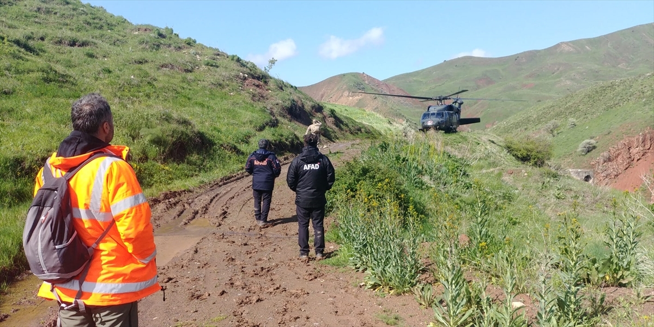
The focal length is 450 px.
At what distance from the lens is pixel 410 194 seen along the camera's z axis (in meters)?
10.5

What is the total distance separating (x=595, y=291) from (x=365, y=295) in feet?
8.00

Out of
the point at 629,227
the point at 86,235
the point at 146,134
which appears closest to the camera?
the point at 86,235

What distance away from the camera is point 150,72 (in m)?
23.9

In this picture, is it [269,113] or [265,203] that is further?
[269,113]

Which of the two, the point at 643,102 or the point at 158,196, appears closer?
the point at 158,196

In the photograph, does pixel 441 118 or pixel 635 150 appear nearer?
pixel 441 118

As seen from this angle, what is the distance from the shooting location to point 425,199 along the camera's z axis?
1045 cm

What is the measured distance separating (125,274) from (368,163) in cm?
864

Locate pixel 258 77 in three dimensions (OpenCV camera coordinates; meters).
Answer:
(-4.92, -6.13, 32.25)

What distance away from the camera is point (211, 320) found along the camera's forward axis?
485 cm

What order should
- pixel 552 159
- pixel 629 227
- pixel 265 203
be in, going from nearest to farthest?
pixel 629 227 < pixel 265 203 < pixel 552 159

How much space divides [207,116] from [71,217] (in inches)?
726

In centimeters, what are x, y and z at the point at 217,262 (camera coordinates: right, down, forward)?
(-169, 153, 695)

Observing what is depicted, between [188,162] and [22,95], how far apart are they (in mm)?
5611

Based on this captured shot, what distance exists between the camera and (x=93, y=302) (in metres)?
2.58

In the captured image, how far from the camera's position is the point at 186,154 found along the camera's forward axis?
1517 cm

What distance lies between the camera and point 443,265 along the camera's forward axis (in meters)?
4.71

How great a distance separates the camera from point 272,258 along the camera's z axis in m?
7.28

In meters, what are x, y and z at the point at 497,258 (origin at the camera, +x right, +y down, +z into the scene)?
(2.10, 1.17, 5.57)

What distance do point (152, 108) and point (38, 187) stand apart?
15.6 meters

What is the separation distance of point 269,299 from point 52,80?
15857mm

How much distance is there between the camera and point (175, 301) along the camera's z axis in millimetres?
5430
